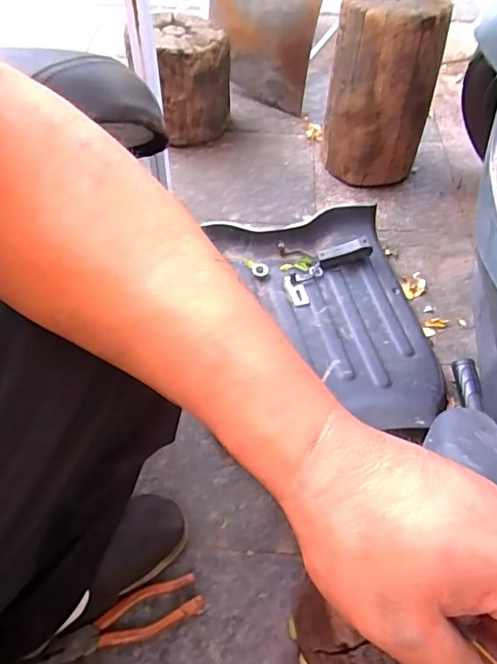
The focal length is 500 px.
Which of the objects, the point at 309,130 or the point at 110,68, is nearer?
the point at 110,68

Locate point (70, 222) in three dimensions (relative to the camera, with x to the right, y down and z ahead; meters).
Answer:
(-0.083, -0.051, 0.229)

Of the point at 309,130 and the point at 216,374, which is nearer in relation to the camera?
the point at 216,374

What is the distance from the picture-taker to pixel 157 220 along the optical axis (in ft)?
0.80

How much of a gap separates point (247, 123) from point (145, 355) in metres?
1.11

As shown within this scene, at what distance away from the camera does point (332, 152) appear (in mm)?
1059

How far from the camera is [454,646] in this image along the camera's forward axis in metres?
0.21

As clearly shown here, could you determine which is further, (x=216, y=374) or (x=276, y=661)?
(x=276, y=661)

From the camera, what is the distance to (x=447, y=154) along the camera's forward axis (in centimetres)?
117.7

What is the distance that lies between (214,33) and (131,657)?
1099mm

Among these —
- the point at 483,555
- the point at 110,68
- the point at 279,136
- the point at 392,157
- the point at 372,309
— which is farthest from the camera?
the point at 279,136

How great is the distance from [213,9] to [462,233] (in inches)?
30.84

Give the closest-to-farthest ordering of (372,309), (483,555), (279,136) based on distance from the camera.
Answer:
1. (483,555)
2. (372,309)
3. (279,136)

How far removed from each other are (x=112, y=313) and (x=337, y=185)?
3.091 feet

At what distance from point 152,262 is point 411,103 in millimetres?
892

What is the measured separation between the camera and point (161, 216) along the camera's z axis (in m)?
0.25

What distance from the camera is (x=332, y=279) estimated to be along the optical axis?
0.87m

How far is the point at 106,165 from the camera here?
9.46 inches

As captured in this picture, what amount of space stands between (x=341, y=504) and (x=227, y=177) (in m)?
0.96

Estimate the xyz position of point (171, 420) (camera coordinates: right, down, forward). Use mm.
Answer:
(-52, 59, 333)

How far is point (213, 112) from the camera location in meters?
1.07

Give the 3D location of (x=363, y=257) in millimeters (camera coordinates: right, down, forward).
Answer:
(205, -132, 885)

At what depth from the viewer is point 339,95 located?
3.204ft
